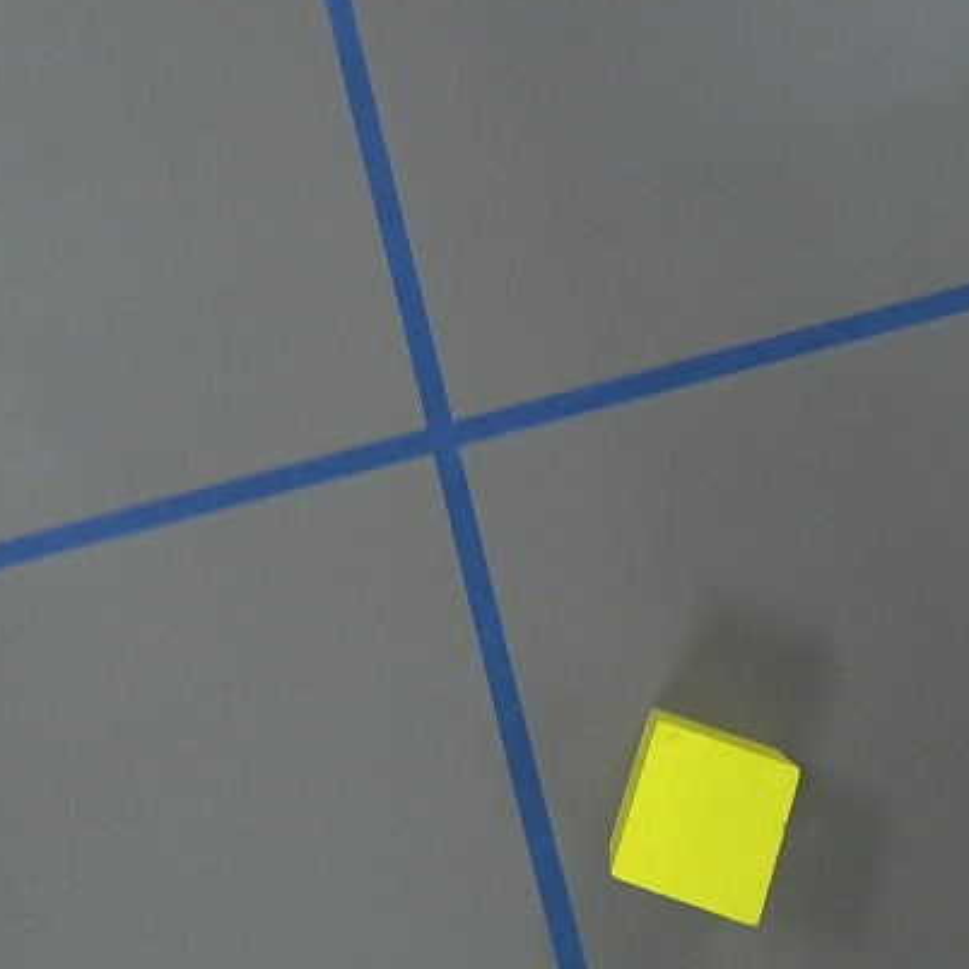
Would the yellow block go between two walls 0.03 metres apart? Return a boolean.
Answer: false
